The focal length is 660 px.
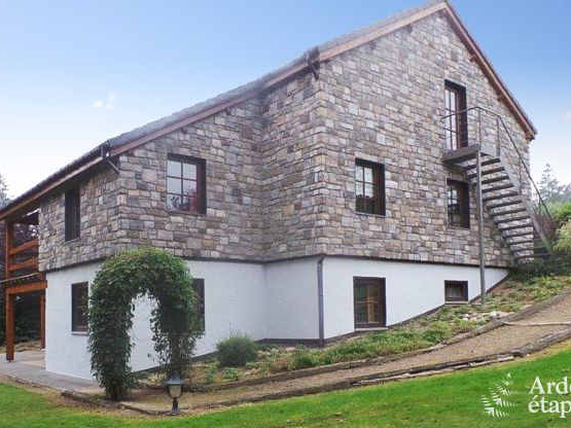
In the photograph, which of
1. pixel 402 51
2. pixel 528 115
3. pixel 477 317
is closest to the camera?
pixel 477 317

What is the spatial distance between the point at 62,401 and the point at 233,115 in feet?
24.5

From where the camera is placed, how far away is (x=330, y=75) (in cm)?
1528

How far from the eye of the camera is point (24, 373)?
54.4ft

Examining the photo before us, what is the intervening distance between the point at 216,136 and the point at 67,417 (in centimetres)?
741

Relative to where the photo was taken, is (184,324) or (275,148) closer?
(184,324)

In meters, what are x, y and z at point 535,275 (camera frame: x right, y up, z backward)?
(7.07, -1.73, -18.73)

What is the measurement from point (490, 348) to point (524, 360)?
1155mm

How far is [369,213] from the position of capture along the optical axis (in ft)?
51.8

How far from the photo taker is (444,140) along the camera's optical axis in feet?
59.5

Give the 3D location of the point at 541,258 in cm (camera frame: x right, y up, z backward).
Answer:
(734, -128, -1896)

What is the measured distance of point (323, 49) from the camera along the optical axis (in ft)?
49.1

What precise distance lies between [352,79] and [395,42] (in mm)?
2170

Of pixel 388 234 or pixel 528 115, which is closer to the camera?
pixel 388 234

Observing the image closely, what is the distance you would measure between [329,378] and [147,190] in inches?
229

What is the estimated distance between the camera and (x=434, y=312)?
55.1 feet

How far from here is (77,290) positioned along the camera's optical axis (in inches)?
627

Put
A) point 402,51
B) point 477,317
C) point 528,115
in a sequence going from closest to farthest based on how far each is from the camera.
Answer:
point 477,317 → point 402,51 → point 528,115

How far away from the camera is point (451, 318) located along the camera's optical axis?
1513cm

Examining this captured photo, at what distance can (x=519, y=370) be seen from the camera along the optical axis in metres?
9.30

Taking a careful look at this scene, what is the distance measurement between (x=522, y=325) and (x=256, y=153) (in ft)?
23.9

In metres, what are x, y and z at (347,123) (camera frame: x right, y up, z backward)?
(1.44, 2.10, -15.45)
